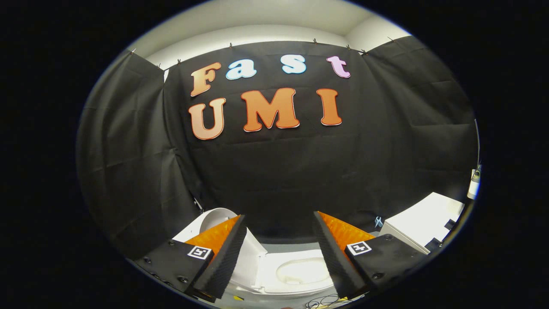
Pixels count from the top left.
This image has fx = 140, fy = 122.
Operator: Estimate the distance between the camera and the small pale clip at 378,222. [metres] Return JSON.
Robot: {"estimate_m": 0.955}
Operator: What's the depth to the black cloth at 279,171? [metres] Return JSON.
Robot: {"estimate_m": 0.996}
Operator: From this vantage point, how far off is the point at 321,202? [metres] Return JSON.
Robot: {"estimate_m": 1.045}
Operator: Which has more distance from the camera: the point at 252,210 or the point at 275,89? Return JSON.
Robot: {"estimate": "point at 252,210"}
